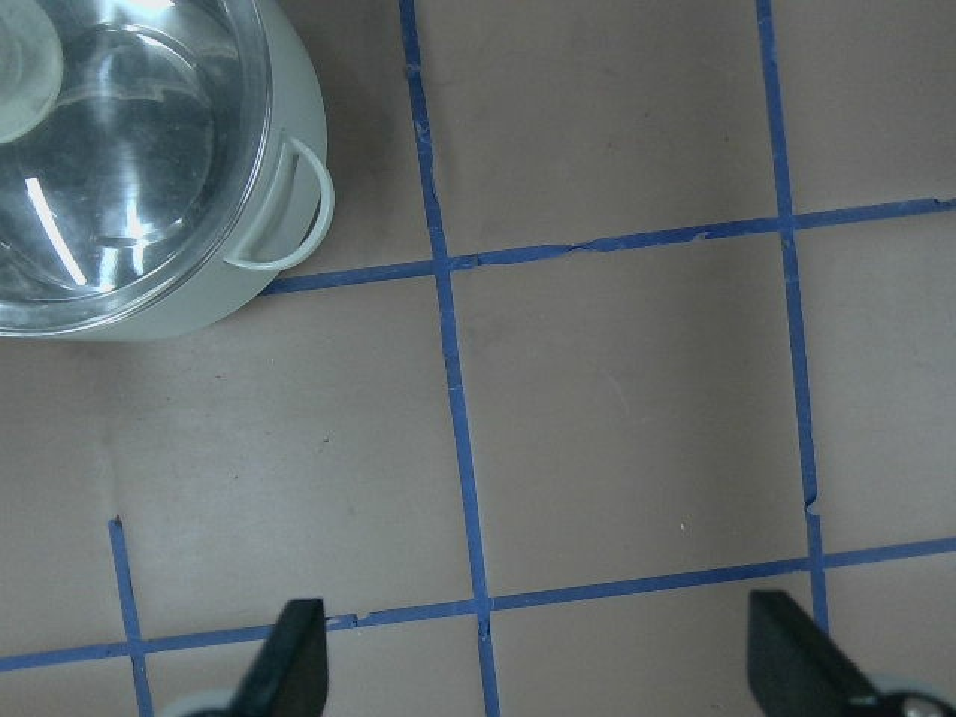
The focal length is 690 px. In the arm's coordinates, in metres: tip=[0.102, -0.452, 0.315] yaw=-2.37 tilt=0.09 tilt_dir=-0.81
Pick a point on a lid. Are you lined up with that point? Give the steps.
Lid: at (135, 100)
Going straight down, the gripper lands at: (500, 440)
Offset right in the picture ≈ -0.225 m
Offset up in the picture ≈ 0.220 m
Picture right, in the arm's axes = (cos(yaw), sin(yaw)) = (cos(-2.37), sin(-2.37)) = (-0.717, -0.697)
Picture up, in the arm's axes = (-sin(yaw), cos(yaw)) = (0.697, -0.717)
Move = offset right × picture right + offset up × picture up = -0.225 × (-0.717, -0.697) + 0.220 × (0.697, -0.717) = (0.315, -0.001) m
Goal = tip + move = (0.102, -0.452) + (0.315, -0.001) = (0.417, -0.453) m
Length of the move = √(0.315² + (-0.001)²) = 0.315 m
Lined up (within 0.02 m)? 0.315 ≥ 0.02, so no
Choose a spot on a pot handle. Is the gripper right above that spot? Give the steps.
Pot handle: at (293, 148)
Going straight down, the gripper lands at: (500, 440)
Offset right in the picture ≈ -0.105 m
Offset up in the picture ≈ 0.165 m
Picture right, in the arm's axes = (cos(yaw), sin(yaw)) = (cos(-2.37), sin(-2.37)) = (-0.717, -0.697)
Picture up, in the arm's axes = (-sin(yaw), cos(yaw)) = (0.697, -0.717)
Move = offset right × picture right + offset up × picture up = -0.105 × (-0.717, -0.697) + 0.165 × (0.697, -0.717) = (0.190, -0.045) m
Goal = tip + move = (0.102, -0.452) + (0.190, -0.045) = (0.292, -0.497) m
Length of the move = √(0.190² + (-0.045)²) = 0.195 m
Lined up (within 0.02 m)? 0.195 ≥ 0.02, so no
